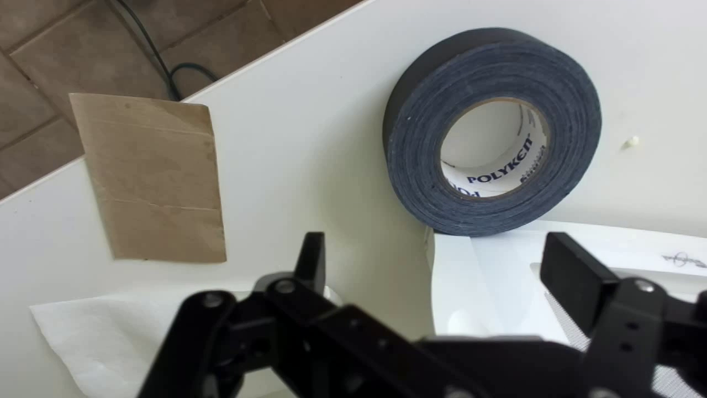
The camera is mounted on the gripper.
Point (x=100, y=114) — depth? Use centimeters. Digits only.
31.9

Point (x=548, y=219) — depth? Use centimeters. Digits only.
38.9

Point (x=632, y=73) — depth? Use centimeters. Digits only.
31.8

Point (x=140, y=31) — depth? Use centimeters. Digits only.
98.0

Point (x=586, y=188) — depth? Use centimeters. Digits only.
37.3

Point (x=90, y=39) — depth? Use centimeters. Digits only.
98.9

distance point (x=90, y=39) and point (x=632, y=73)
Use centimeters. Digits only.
113.2

